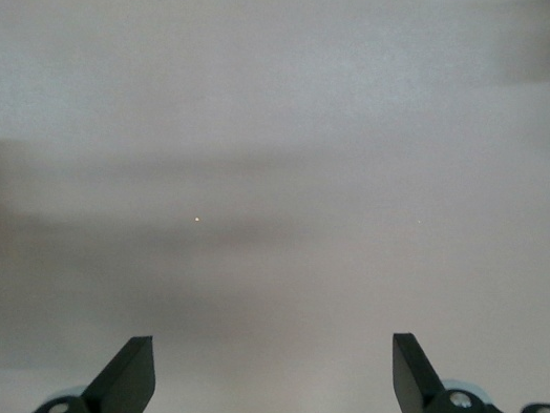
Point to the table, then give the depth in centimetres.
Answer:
(273, 371), 62.7 centimeters
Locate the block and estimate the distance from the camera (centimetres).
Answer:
I can't find the block in this picture.
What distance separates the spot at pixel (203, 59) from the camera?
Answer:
Around 53.6 centimeters.
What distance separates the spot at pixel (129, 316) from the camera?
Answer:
62.6 centimeters from the camera.
